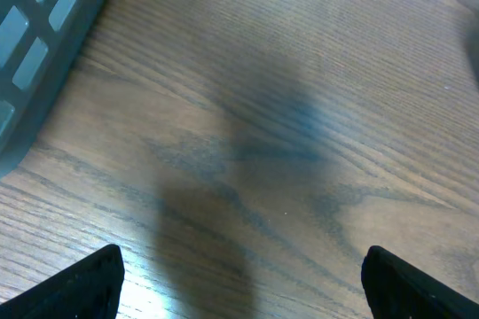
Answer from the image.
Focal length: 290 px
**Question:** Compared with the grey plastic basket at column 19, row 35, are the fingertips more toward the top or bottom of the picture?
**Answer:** Bottom.

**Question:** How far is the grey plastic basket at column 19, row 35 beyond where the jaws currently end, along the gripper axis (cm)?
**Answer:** 7.2 cm.

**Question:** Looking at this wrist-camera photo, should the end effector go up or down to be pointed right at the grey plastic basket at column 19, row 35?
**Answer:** Up.

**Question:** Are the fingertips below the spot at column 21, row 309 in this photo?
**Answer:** No.

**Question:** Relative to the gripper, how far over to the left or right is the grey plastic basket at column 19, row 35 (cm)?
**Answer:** 10.1 cm to the left.

